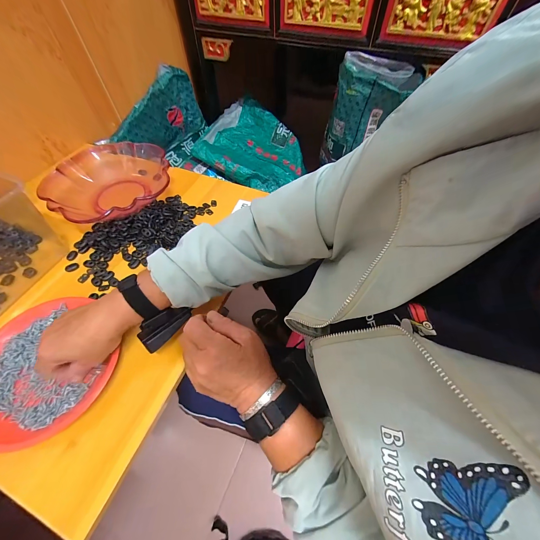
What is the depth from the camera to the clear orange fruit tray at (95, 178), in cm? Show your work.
Edges: (36, 195), (168, 167)
Real size across the view ≈ 29.6 cm
Apparent size = √((168 − 36)² + (195 − 167)²) = 135 px
Focal length ≈ 240 px
Depth = focal length × real size ÷ apparent size = 240 × 29.6 ÷ 135 = 52.6 cm
